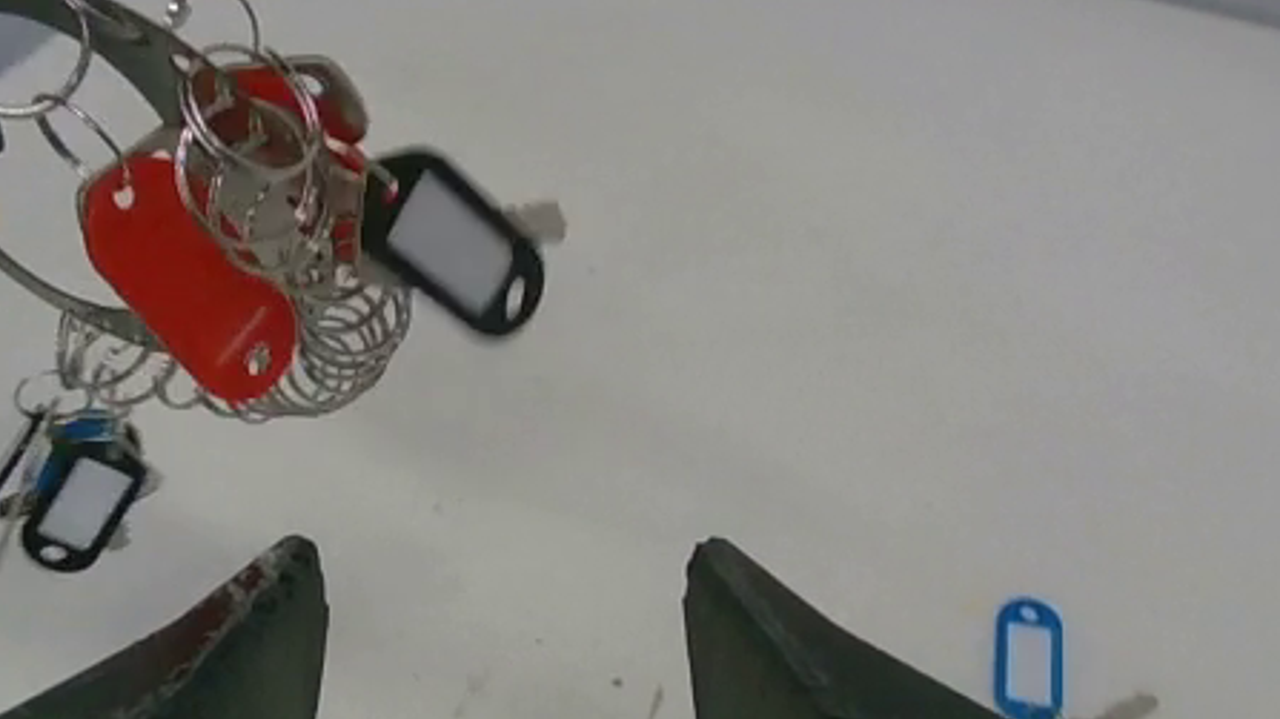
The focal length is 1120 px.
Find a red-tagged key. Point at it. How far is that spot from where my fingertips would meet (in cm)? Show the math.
Where the fingertips would meet: pixel (505, 561), depth: about 14.9 cm
Red-tagged key: pixel (216, 319), depth: about 18.2 cm
Forward = object depth - fingertip depth = 18.2 - 14.9 = 3.3 cm
Right of the fingertips: about -4.8 cm
Down from the fingertips: about -3.5 cm
Total distance = sqrt(forward^2 + right^2 + down^2) = sqrt(3.3^2 + (-4.8)^2 + (-3.5)^2) = 6.8 cm
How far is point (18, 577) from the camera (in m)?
0.492
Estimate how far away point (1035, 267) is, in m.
0.487
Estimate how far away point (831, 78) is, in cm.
58.4
